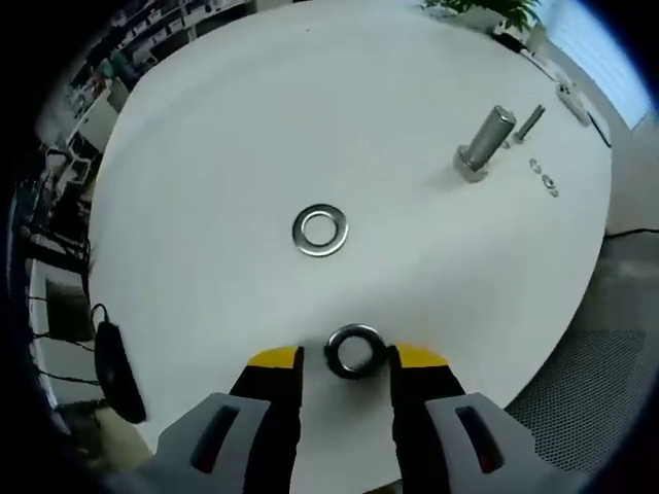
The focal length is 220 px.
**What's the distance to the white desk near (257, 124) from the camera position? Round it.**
0.18m from the camera.

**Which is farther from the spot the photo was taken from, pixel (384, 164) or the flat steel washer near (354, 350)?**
Pixel (384, 164), I'd say.

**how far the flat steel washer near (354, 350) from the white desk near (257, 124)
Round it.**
approx 0.21m

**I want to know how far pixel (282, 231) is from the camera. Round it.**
0.15m or so.

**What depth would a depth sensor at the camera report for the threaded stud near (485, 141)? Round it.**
0.11m from the camera.

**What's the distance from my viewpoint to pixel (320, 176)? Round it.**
I'd say 0.16m.

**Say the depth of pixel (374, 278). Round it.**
Depth: 0.14m.

